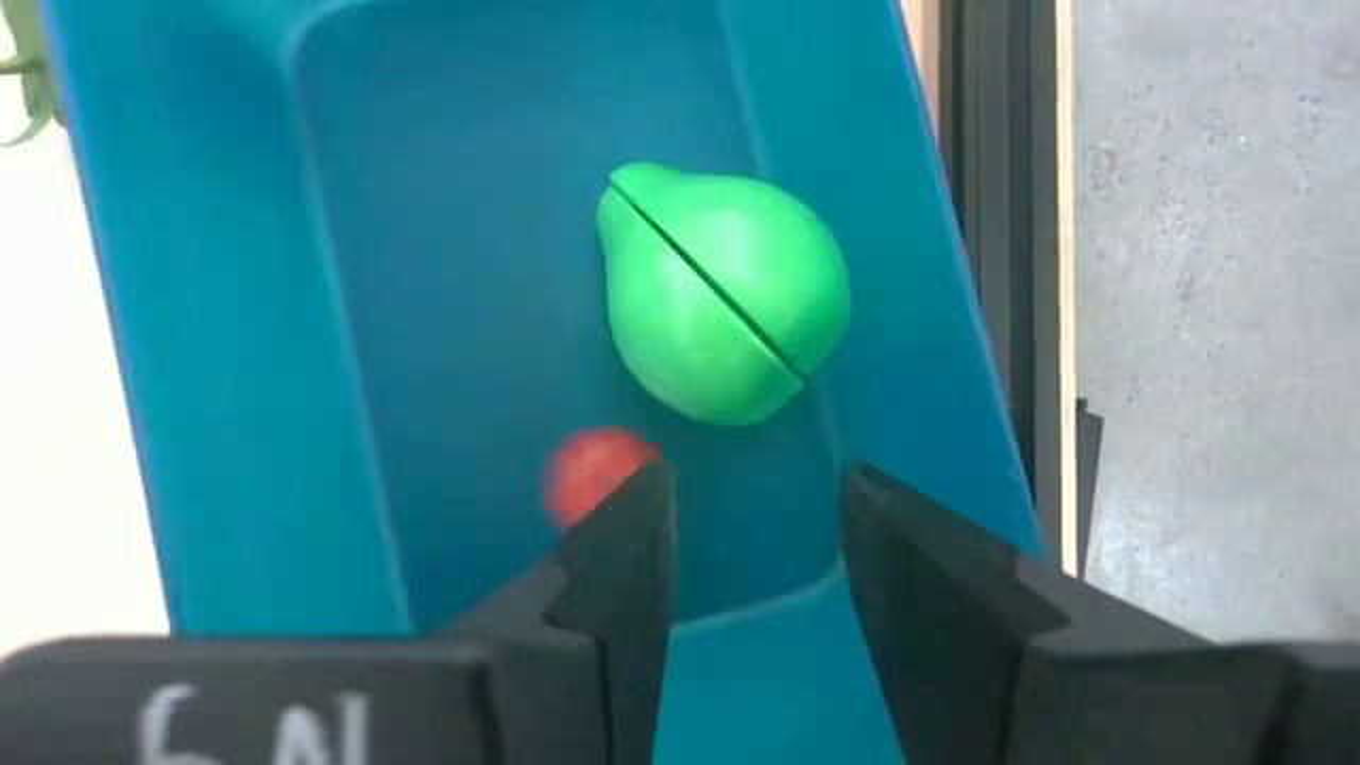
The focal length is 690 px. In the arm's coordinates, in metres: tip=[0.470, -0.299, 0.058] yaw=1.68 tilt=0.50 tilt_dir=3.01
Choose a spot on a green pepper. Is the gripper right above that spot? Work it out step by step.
Green pepper: at (725, 296)
Spot straight below the gripper: (689, 485)
Error right in the picture ≈ 0.000 m
Error up in the picture ≈ 0.036 m
Picture right, in the arm's axes = (cos(yaw), sin(yaw)) = (cos(1.68), sin(1.68)) = (-0.109, 0.994)
Picture up, in the arm's axes = (-sin(yaw), cos(yaw)) = (-0.994, -0.109)
Move = error right × picture right + error up × picture up = 0.000 × (-0.109, 0.994) + 0.036 × (-0.994, -0.109) = (-0.036, -0.004) m
New position = tip + move = (0.470, -0.299) + (-0.036, -0.004) = (0.434, -0.303) m
Length of the move = √((-0.036)² + (-0.004)²) = 0.036 m
Lined up (within 0.02 m)? 0.036 ≥ 0.02, so no
